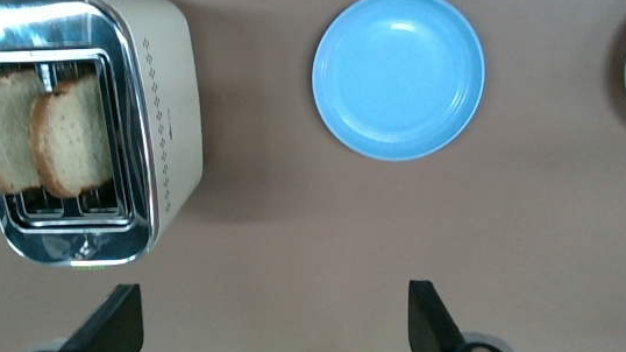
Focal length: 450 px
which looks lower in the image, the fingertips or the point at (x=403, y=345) the point at (x=403, y=345)
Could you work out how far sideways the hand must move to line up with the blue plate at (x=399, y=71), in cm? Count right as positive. +12.1
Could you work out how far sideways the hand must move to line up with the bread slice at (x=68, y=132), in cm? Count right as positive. -18.8
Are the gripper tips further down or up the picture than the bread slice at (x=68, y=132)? down
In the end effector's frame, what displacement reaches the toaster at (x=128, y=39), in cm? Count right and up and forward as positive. (-13.7, +11.1, +21.9)
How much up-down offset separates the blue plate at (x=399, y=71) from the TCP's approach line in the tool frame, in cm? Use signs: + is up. +8.7
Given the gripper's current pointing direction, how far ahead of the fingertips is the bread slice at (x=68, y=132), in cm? 21.2
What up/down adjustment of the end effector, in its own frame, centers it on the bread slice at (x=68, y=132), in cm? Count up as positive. +3.4
